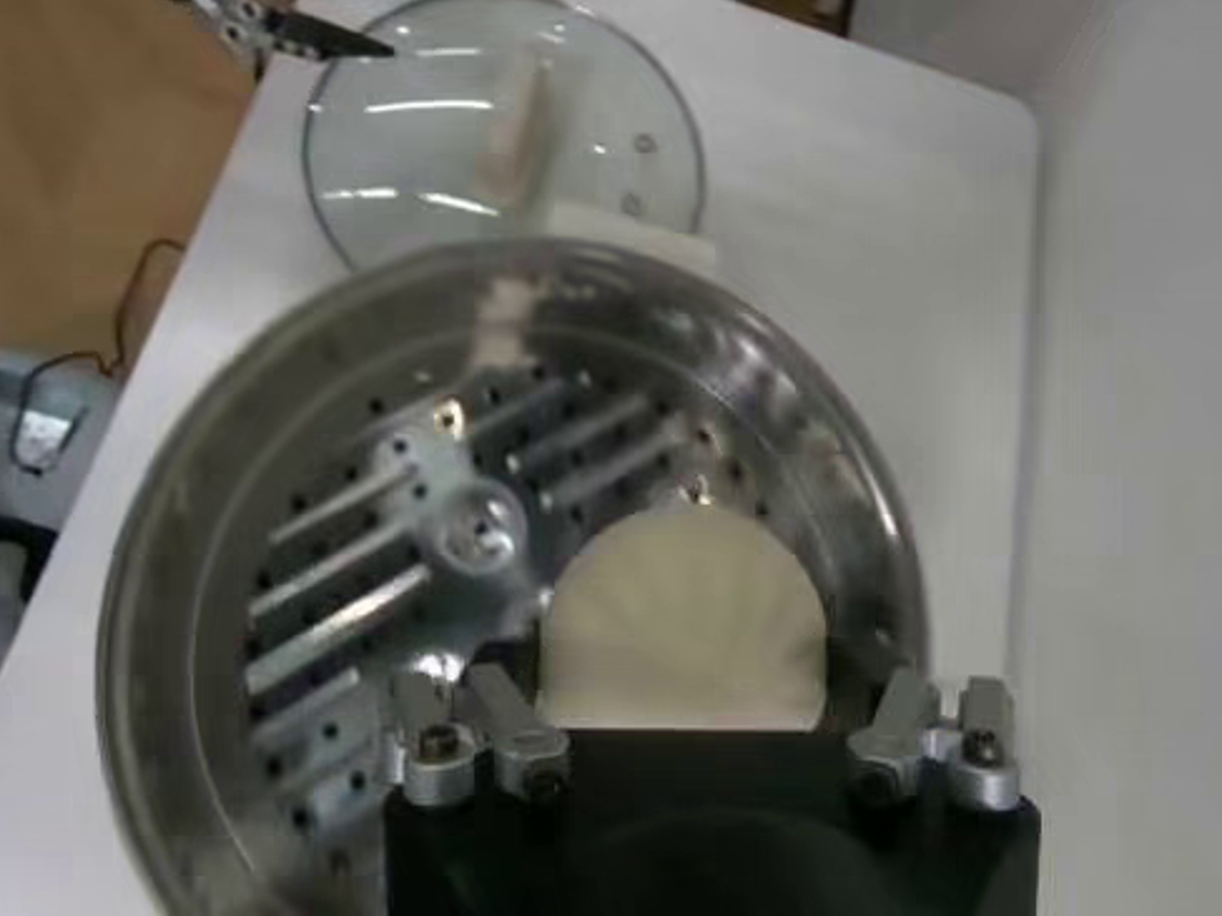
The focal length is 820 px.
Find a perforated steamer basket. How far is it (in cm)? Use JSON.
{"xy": [515, 392], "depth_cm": 39.2}
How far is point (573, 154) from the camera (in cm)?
59.6
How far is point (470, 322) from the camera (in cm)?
38.3
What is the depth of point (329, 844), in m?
0.33
